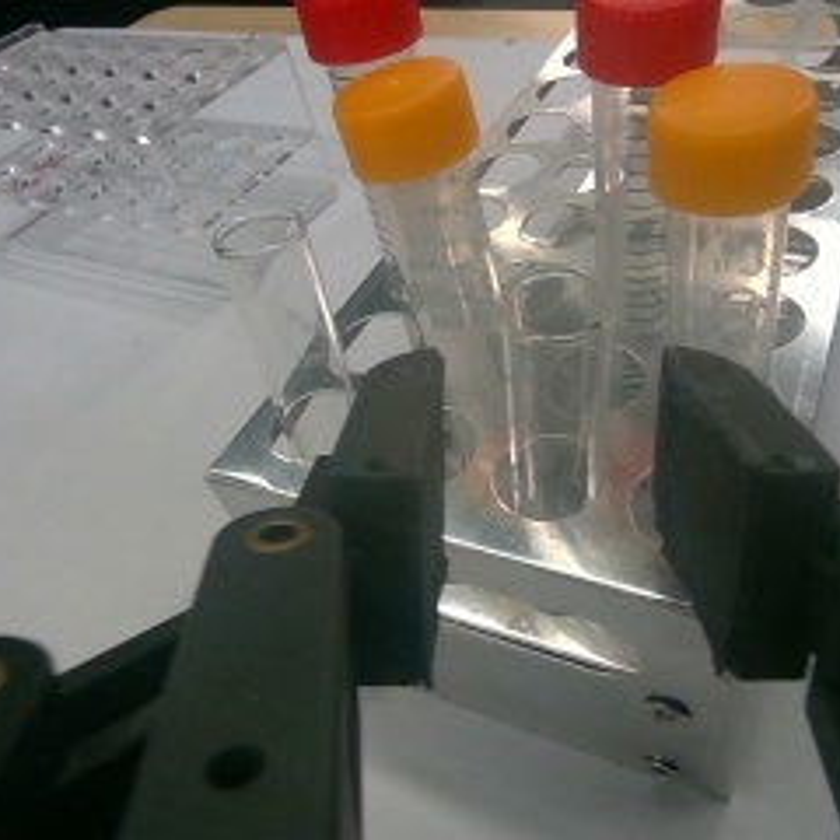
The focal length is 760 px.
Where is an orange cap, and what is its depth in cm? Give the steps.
Position in the image: (729, 131)
Edge pixels: (649, 140), (813, 140)
Apparent size = 813 - 649 = 164 px
Actual size ≈ 2.0 cm
Distance = focal length × actual size / apparent size = 760 × 2.0 / 164 = 9.3 cm
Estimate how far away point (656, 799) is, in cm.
15.9
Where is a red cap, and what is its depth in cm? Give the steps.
Position in the image: (649, 40)
Edge pixels: (579, 43), (715, 43)
Apparent size = 715 - 579 = 136 px
Actual size ≈ 2.0 cm
Distance = focal length × actual size / apparent size = 760 × 2.0 / 136 = 11.2 cm
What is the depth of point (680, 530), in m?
0.094
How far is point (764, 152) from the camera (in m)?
0.090
